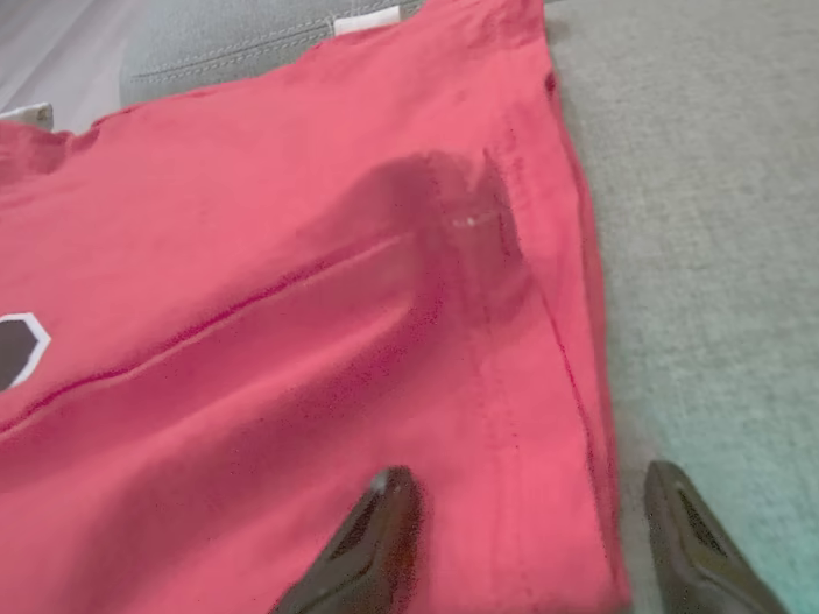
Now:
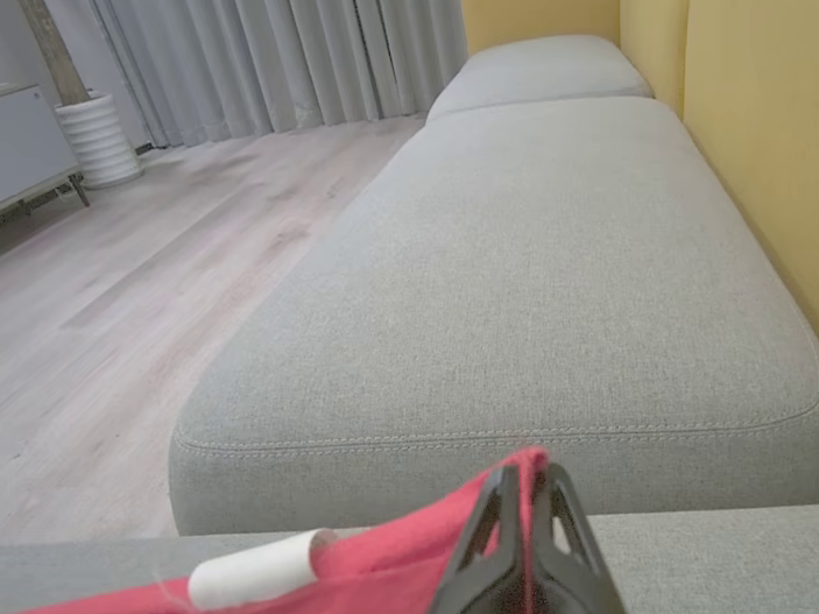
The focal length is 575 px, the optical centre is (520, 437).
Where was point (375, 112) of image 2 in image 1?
out of view
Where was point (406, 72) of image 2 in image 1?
out of view
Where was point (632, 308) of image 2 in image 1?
out of view
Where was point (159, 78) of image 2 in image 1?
out of view
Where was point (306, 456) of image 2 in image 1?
[274, 53]
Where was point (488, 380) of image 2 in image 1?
out of view
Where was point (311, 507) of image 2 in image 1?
hidden
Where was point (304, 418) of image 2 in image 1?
[261, 12]
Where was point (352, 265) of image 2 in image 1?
out of view
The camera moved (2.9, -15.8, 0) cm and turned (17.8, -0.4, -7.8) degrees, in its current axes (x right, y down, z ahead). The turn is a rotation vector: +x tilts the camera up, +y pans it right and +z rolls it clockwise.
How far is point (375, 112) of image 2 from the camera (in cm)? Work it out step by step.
Match in image 1: out of view, so can't triangulate
Depth by eye: about 308.6 cm
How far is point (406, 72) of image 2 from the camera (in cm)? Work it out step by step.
Match in image 1: out of view, so can't triangulate
Depth by eye: about 296.5 cm
